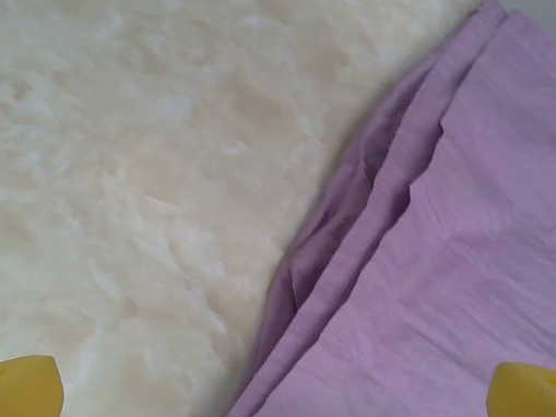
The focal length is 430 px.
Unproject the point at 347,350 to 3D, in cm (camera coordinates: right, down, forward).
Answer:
(4.3, 8.8, 26.3)

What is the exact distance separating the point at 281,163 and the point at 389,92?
120 mm

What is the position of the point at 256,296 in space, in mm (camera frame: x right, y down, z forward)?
(-14, 57, 278)

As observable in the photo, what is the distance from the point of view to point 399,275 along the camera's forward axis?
29.7 cm

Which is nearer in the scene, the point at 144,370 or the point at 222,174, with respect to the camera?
the point at 144,370

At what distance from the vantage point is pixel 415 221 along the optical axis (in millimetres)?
300

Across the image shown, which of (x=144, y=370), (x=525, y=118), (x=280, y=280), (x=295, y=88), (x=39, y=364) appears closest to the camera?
(x=39, y=364)

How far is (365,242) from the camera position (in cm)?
27.8

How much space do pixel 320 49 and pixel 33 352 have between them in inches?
11.38

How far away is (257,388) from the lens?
236 millimetres

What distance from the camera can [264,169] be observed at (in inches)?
11.92

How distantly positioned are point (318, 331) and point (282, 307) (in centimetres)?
3.1

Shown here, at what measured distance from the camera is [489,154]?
1.157 feet

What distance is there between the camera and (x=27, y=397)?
82 mm

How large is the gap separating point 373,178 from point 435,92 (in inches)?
3.76

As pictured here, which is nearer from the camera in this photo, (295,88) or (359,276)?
(359,276)

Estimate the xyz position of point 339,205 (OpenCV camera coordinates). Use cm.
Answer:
(4.3, -0.2, 30.7)

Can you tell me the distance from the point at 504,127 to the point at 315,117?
0.544 feet

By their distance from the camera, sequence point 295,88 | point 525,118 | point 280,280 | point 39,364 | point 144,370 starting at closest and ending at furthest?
point 39,364 < point 144,370 < point 280,280 < point 295,88 < point 525,118

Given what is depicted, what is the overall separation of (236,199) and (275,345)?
3.93 inches

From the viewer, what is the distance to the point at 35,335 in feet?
0.748

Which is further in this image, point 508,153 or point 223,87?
point 508,153

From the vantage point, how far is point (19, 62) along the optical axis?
0.856ft
